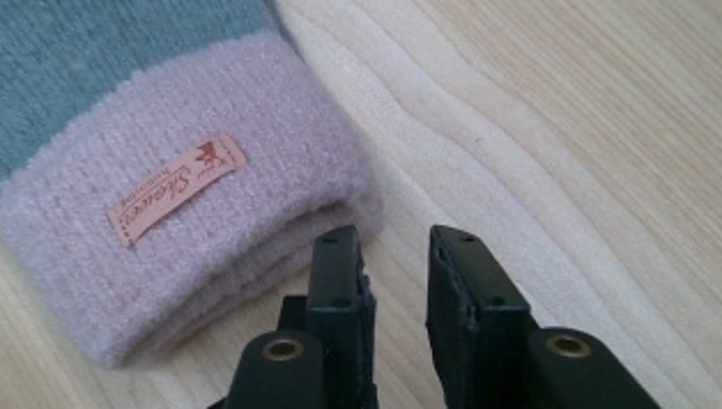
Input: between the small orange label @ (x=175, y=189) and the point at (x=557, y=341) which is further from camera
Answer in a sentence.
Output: The small orange label @ (x=175, y=189) is deeper.
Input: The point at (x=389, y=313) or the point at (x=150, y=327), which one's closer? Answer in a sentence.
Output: Pretty sure it's the point at (x=150, y=327).
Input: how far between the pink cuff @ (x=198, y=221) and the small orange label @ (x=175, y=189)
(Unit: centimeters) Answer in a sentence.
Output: I get 1.0 centimetres.
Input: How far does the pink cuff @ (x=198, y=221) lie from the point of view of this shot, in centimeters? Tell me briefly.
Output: About 12.5 centimetres.
